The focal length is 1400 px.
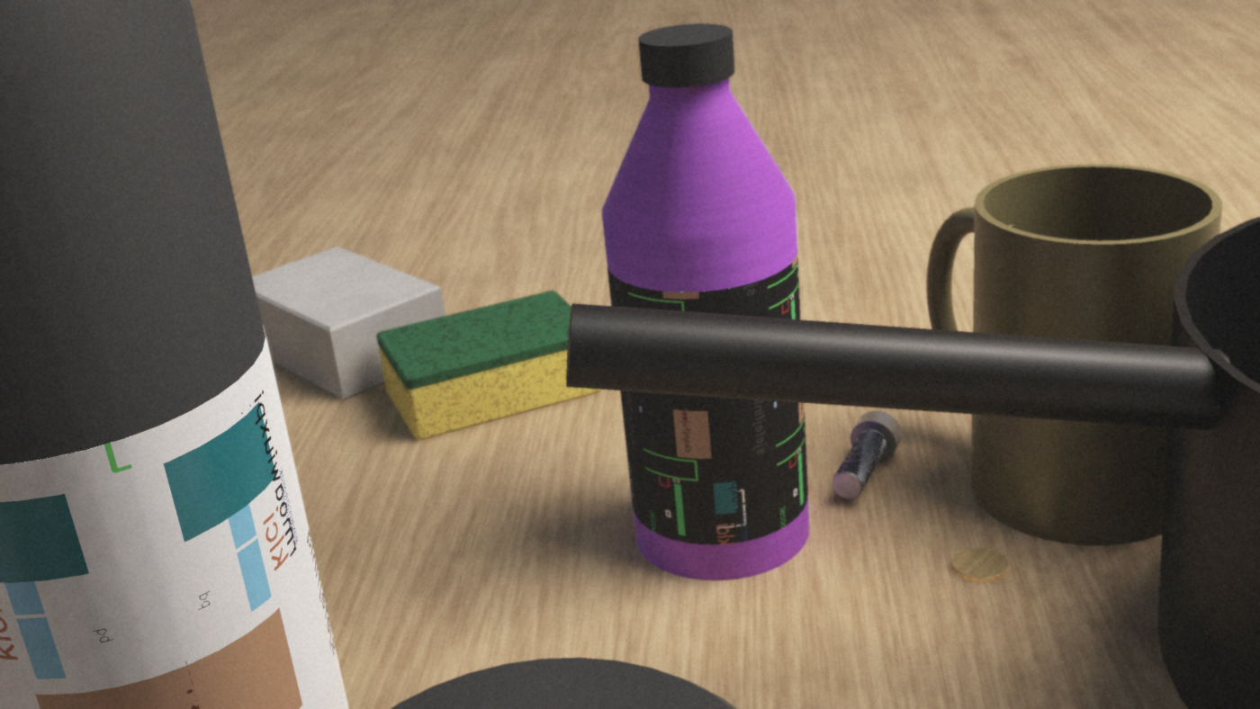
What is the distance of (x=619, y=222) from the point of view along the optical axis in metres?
0.45

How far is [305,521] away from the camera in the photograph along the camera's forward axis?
35.2 centimetres

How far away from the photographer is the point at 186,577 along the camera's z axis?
1.015 feet

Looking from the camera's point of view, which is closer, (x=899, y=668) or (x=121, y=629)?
(x=121, y=629)

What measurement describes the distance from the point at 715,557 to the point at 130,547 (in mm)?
236

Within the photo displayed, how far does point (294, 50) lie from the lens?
1362 millimetres

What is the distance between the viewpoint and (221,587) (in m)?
0.32

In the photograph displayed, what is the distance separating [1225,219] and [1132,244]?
13.82 inches

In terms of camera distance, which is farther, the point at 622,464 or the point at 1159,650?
the point at 622,464

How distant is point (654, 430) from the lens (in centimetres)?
47.7

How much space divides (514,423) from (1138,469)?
0.863 feet

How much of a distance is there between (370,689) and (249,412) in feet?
0.56

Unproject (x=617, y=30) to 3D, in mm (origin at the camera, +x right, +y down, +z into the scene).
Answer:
(-11, -303, 1314)

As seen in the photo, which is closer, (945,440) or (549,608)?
(549,608)

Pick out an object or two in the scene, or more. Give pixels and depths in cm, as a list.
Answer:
- block [338, 316]: 64.9 cm
- coin [979, 564]: 48.5 cm

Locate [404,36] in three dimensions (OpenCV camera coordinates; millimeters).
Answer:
(-221, -312, 1376)

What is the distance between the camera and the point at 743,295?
17.72 inches

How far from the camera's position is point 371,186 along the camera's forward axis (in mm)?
946
